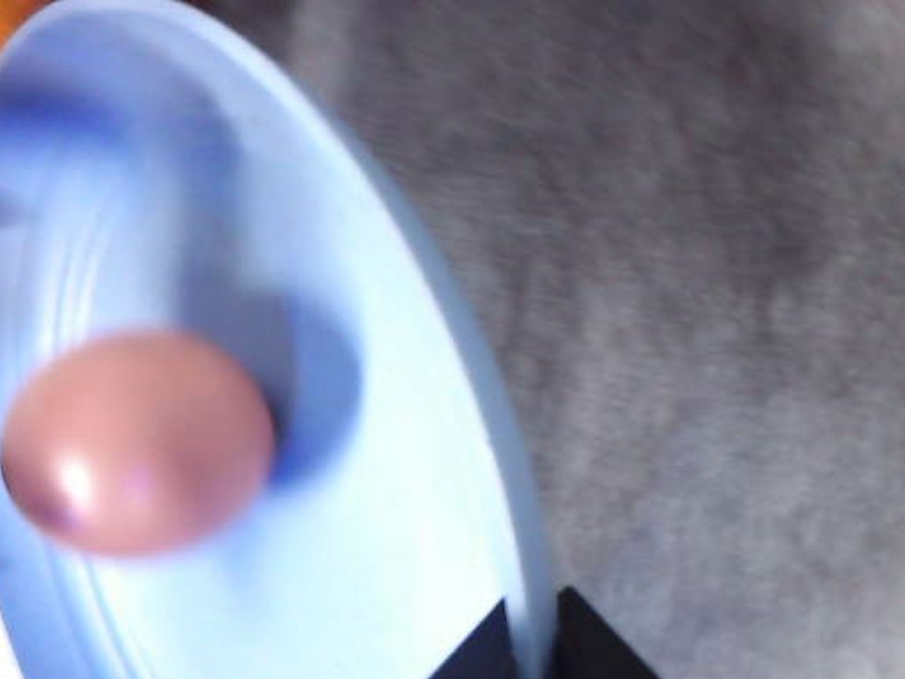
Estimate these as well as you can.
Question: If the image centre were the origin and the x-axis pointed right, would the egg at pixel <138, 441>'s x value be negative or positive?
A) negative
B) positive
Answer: A

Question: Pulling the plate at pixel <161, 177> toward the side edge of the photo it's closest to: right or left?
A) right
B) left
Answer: B

